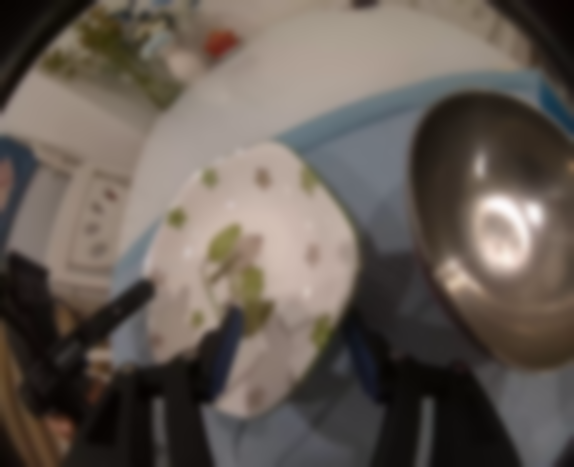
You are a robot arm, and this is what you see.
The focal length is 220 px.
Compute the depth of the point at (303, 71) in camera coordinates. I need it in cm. roughly 21.2cm
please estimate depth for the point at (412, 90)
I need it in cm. roughly 12.5cm
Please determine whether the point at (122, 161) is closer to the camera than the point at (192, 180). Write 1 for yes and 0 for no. 0
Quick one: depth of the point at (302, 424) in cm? roughly 10.8cm
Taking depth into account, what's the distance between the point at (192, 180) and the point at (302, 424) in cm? roughly 20.7cm
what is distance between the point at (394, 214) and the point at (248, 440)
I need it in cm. roughly 18.5cm
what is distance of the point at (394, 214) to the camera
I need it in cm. roughly 11.7cm
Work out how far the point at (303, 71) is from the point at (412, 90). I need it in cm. roughly 15.4cm
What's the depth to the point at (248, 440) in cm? roughly 12.0cm
